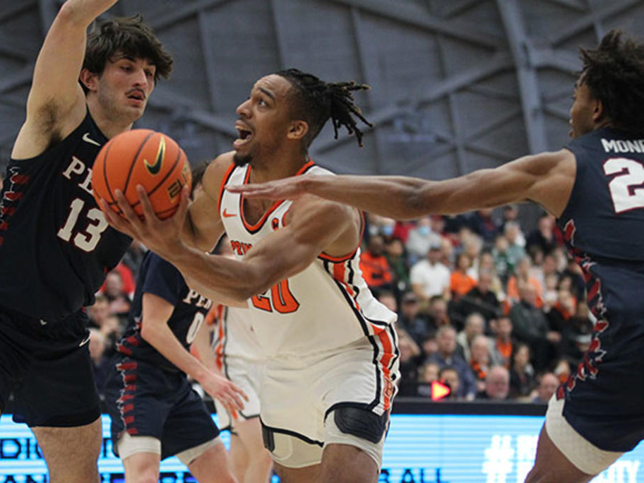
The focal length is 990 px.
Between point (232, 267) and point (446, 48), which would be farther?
point (446, 48)

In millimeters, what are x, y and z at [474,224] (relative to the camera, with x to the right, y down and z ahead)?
(2733, -297, 17822)

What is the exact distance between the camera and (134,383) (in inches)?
238

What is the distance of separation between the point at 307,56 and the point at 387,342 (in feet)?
53.5

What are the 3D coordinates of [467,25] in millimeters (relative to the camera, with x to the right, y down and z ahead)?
(3052, -4553, 20967)

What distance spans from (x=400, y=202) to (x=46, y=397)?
198cm

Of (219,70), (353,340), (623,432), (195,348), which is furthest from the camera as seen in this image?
(219,70)

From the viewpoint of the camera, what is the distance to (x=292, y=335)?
15.5 ft

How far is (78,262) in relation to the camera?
4.73 metres

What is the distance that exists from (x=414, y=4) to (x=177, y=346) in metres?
16.3

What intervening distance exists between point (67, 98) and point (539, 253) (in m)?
13.0

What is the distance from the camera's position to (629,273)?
383cm

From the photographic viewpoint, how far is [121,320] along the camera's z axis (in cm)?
1118

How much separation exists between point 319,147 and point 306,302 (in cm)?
1594

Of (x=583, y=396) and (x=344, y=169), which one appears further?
(x=344, y=169)

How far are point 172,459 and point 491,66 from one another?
15.1m

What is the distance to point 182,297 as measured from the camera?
6.23 metres

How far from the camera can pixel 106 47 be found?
195 inches

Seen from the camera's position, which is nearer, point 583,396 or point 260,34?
point 583,396

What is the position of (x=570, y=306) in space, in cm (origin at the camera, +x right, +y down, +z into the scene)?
(366, 95, 1471)

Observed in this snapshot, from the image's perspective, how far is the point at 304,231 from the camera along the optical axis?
4249 mm

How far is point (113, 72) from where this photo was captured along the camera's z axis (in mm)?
4962

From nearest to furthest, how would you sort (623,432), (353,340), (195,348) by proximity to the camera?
(623,432), (353,340), (195,348)
